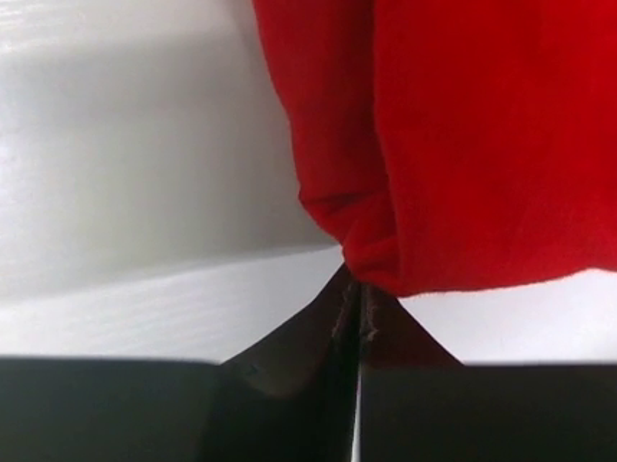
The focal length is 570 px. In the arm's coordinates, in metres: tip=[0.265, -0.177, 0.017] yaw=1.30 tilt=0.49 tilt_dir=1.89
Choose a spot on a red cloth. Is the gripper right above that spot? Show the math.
Red cloth: at (547, 59)
Spot straight below the gripper: (348, 237)
Offset right in the image ≈ 0.040 m
Offset up in the image ≈ 0.055 m
Image right, in the arm's axes = (cos(yaw), sin(yaw)) = (cos(1.30), sin(1.30)) = (0.267, 0.964)
Image up, in the arm's axes = (-sin(yaw), cos(yaw)) = (-0.964, 0.267)
Move = offset right · image right + offset up · image up = 0.040 · (0.267, 0.964) + 0.055 · (-0.964, 0.267) = (-0.042, 0.053) m
Goal = tip + move = (0.265, -0.177) + (-0.042, 0.053) = (0.223, -0.124) m
Distance to move = √((-0.042)² + 0.053²) = 0.068 m
Lined up (within 0.02 m)? 0.068 ≥ 0.02, so no
